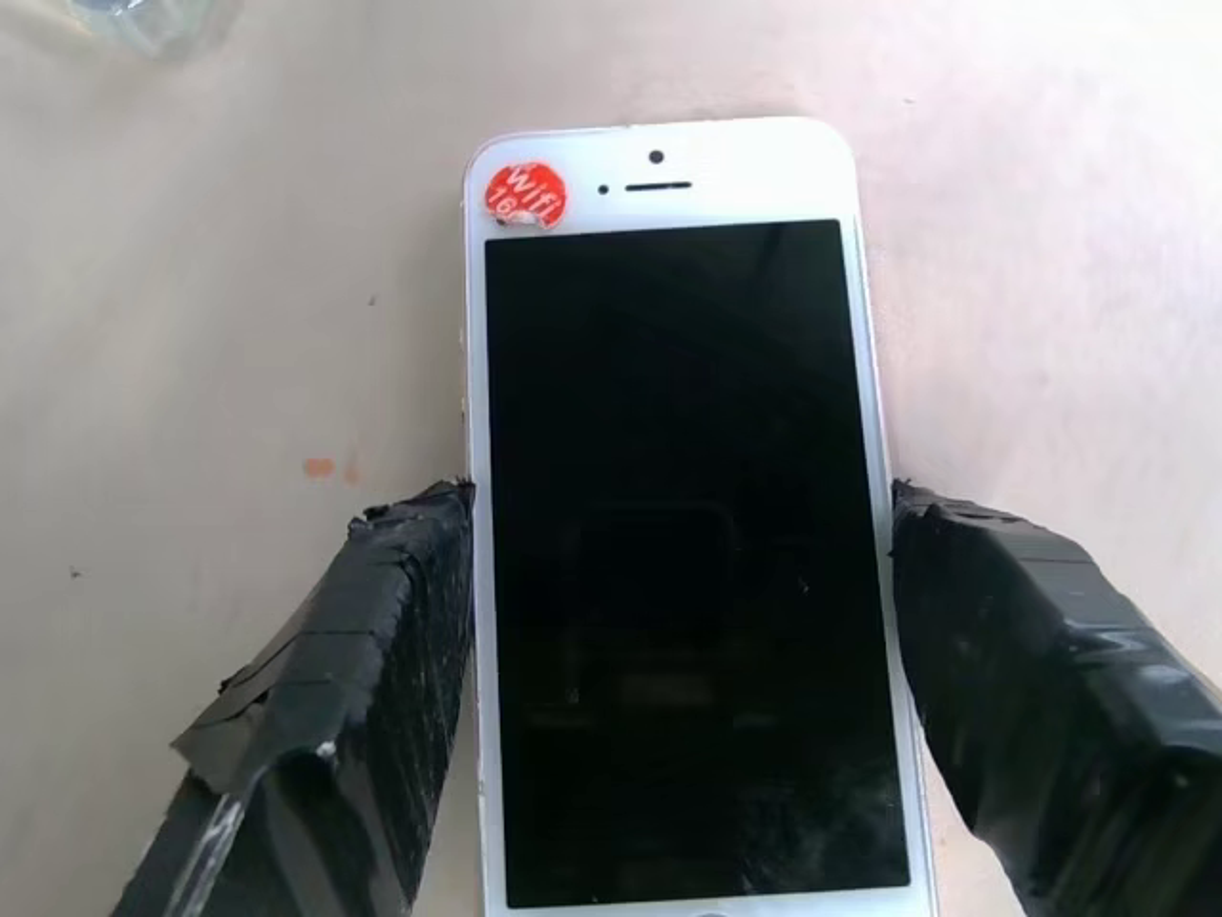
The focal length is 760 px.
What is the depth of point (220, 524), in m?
0.106
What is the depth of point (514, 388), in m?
0.101
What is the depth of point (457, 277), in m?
0.115
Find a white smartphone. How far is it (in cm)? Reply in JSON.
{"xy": [697, 725], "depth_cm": 9.0}
